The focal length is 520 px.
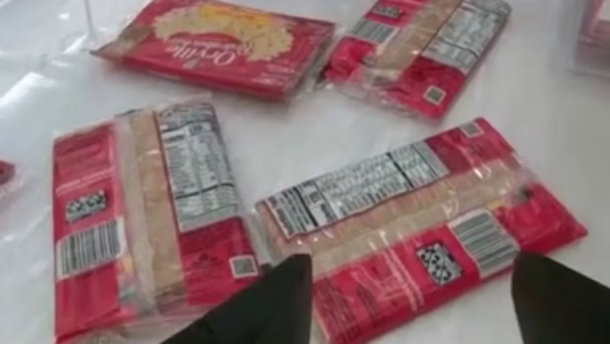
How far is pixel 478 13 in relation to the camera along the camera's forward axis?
1.386 feet

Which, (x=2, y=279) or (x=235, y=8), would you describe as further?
(x=235, y=8)

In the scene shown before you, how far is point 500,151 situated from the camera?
0.314 meters

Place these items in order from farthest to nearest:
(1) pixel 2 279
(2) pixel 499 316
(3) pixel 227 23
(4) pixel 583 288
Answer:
(3) pixel 227 23 → (1) pixel 2 279 → (2) pixel 499 316 → (4) pixel 583 288

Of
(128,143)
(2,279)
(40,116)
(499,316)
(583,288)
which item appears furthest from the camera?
(40,116)

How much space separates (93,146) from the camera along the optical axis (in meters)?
0.345

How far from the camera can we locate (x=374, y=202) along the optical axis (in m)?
0.294

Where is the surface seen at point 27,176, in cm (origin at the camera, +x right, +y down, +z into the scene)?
(-17.2, 0.3, 34.6)

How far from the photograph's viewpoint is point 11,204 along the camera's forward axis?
0.331 meters

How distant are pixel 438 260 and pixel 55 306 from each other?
20.1 cm

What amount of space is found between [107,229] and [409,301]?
0.168 meters

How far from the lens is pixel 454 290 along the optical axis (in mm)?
256

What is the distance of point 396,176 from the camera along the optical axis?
306 millimetres

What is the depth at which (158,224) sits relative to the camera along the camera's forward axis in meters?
0.294

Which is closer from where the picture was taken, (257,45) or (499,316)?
(499,316)

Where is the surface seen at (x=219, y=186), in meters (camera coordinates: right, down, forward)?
(-0.049, 0.009, 0.311)

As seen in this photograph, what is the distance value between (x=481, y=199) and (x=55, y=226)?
242mm

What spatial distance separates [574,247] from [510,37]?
209mm

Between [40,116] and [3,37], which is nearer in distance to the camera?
[40,116]

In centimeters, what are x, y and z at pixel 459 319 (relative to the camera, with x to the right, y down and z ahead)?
(7.9, 7.5, 25.5)

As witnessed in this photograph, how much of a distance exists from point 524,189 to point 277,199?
14.6cm

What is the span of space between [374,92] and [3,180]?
0.244m

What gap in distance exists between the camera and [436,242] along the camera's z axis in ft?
0.892
